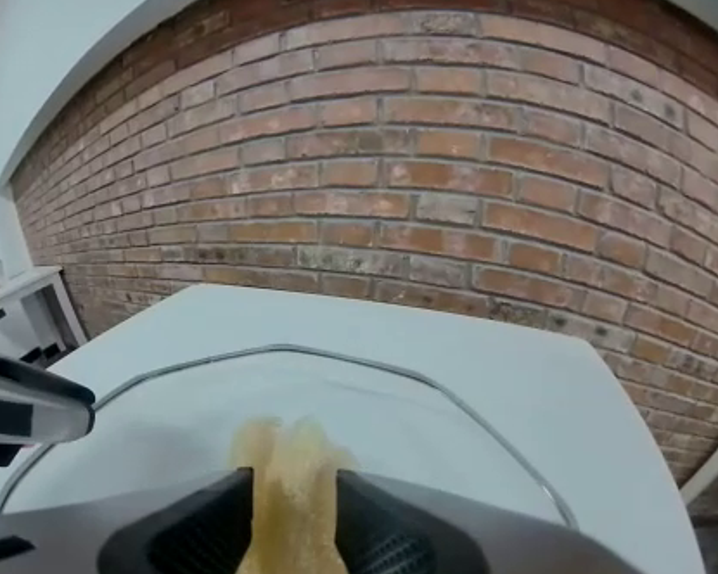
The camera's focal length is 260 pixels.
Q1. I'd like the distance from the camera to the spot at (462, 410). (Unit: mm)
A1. 245 millimetres

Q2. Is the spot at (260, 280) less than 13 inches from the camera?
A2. no

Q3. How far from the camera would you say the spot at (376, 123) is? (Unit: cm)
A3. 48 centimetres

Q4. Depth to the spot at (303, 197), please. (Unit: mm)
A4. 557 millimetres

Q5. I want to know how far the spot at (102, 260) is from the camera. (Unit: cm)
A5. 80 centimetres

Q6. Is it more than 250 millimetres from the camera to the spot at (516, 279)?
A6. yes

